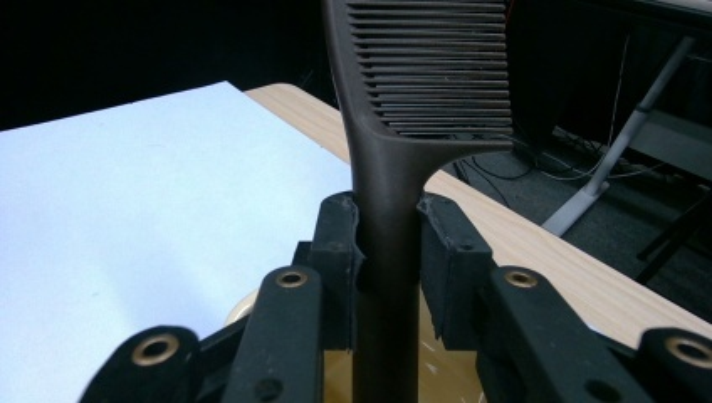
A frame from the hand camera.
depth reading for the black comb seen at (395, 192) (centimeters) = 9
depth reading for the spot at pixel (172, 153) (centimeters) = 35
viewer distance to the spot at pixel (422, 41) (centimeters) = 9
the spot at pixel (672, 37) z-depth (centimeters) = 117
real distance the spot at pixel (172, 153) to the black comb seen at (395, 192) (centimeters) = 32
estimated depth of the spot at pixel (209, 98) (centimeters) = 45
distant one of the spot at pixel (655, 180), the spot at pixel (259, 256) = spot at pixel (655, 180)
